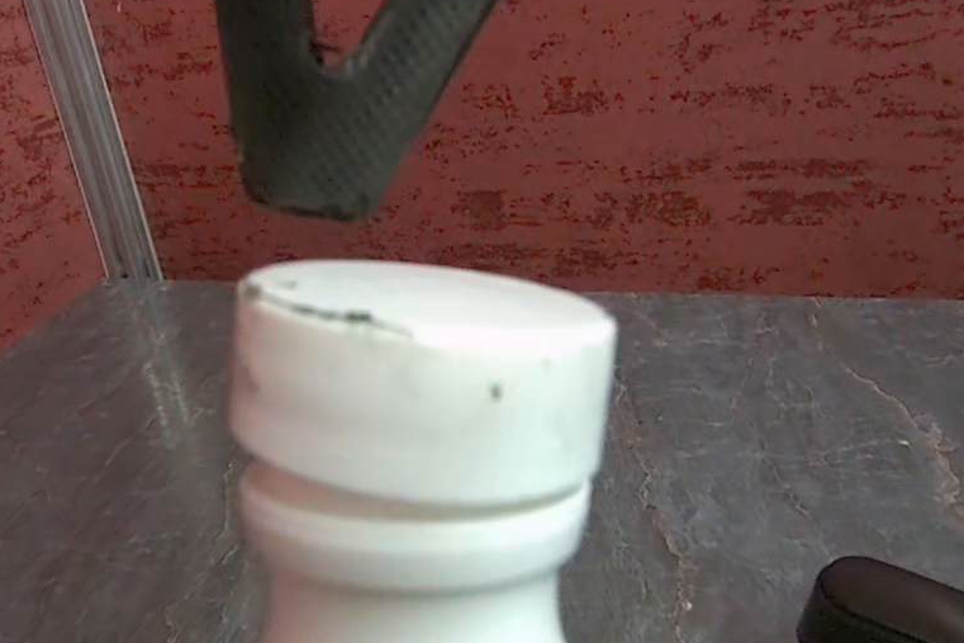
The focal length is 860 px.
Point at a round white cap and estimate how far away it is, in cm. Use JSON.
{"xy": [423, 383], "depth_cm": 6.0}
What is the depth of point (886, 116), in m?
0.524
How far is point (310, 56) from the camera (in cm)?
9.6
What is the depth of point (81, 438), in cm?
50.7
